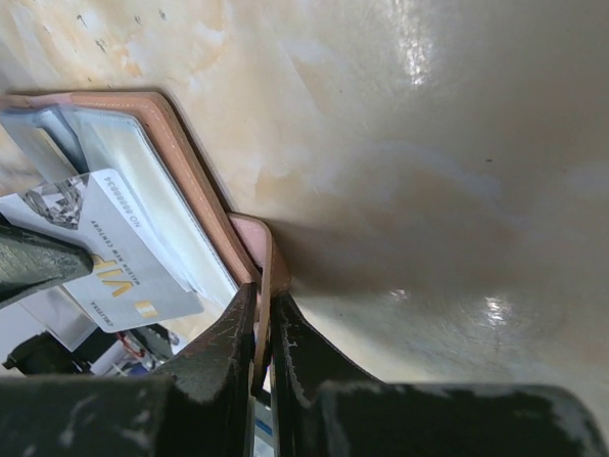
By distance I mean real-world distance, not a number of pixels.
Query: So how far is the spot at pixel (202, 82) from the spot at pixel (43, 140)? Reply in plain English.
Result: About 0.112 metres, straight-line.
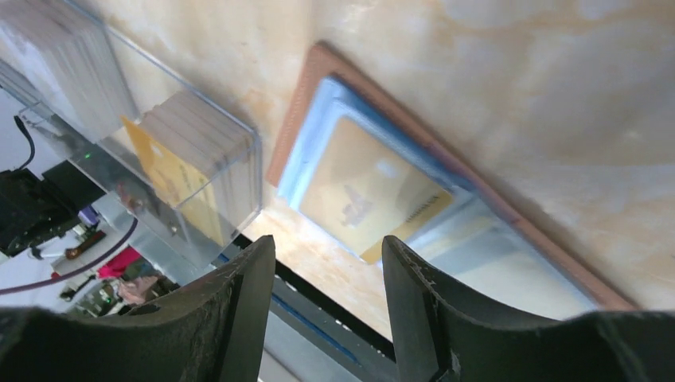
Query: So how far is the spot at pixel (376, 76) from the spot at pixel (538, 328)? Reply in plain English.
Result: About 0.104 metres, straight-line.
